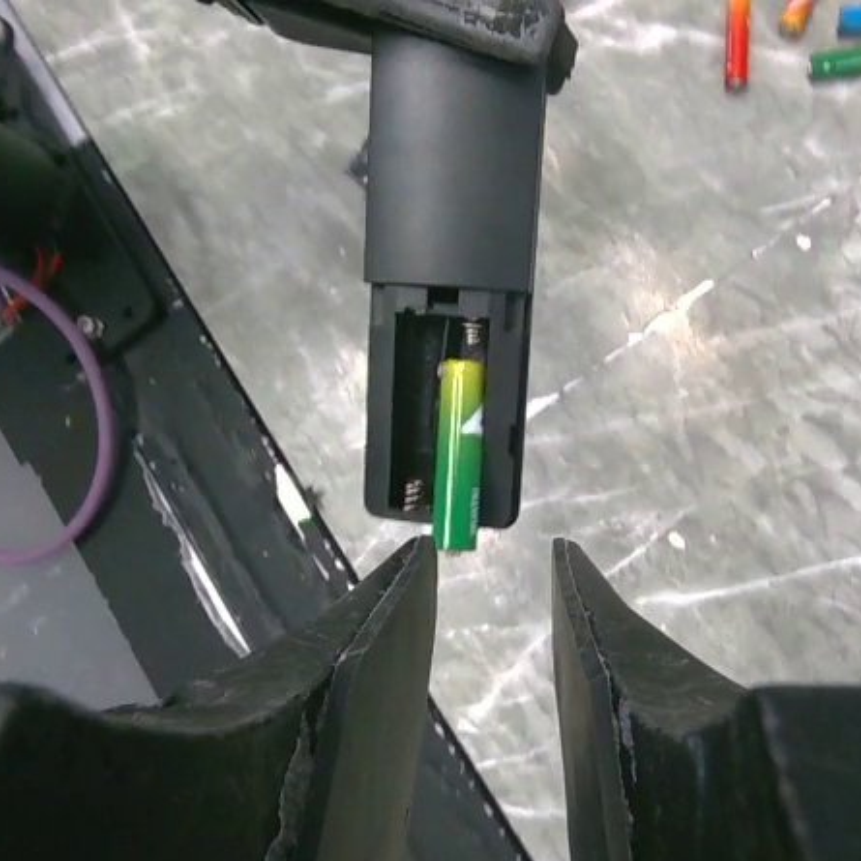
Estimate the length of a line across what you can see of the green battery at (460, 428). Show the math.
True size ≈ 4.2 cm
Edges: (454, 551), (464, 361)
Apparent size = √((464 − 454)² + (551 − 361)²) = 190 px
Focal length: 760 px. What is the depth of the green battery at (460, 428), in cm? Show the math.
Depth = focal length × true size ÷ apparent size = 760 × 4.2 ÷ 190 = 16.8 cm
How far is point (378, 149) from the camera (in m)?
0.168
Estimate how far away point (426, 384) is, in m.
0.180
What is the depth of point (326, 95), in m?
0.387
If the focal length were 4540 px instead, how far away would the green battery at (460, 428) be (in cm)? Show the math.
Depth = focal length × true size ÷ apparent size = 4540 × 4.2 ÷ 190 = 100.4 cm
